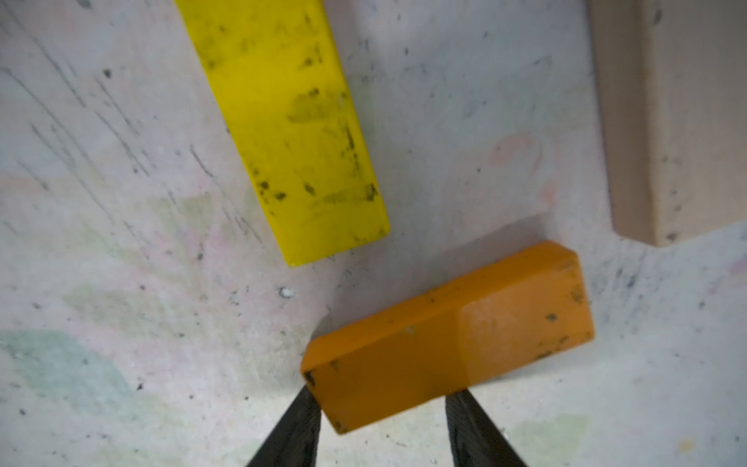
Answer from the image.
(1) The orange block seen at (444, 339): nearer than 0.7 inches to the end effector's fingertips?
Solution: No
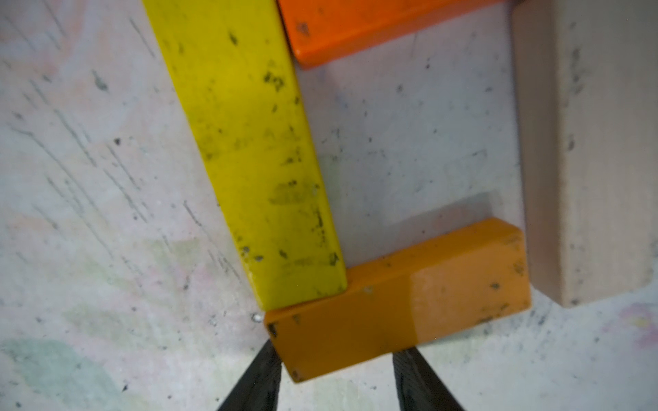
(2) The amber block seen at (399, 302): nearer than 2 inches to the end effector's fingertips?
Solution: Yes
